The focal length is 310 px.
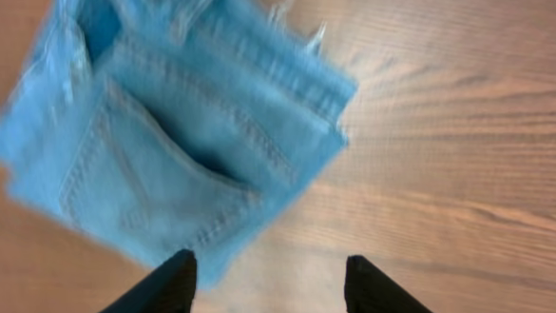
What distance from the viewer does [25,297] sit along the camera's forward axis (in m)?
0.34

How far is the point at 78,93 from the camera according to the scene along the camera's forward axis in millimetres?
228

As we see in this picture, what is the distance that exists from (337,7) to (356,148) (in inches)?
4.95

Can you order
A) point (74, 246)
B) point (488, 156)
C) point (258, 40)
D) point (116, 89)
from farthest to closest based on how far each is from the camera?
1. point (74, 246)
2. point (488, 156)
3. point (258, 40)
4. point (116, 89)

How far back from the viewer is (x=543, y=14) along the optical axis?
0.864ft

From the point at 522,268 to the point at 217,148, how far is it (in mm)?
336

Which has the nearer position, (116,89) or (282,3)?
(116,89)

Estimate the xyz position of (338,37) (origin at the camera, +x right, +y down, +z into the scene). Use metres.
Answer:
(0.053, -0.103, 0.268)

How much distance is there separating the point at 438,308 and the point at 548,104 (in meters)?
0.23

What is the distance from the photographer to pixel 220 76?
23.6cm

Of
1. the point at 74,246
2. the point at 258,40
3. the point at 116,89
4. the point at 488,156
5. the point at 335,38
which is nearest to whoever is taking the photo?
the point at 116,89

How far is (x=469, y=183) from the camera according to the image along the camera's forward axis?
300mm

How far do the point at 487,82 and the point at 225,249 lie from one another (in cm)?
28.2

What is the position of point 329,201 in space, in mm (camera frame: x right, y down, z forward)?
(50, 44, 305)

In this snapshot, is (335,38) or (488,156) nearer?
(335,38)

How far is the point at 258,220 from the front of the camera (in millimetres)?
281

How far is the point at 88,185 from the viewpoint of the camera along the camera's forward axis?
0.825ft

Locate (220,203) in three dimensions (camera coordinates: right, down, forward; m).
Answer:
(-0.049, 0.039, 0.259)

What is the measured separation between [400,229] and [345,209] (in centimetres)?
6.1

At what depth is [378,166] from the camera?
0.30m

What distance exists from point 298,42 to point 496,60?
0.574 ft

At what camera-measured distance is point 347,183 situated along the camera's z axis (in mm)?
301

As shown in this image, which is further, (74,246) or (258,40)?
(74,246)
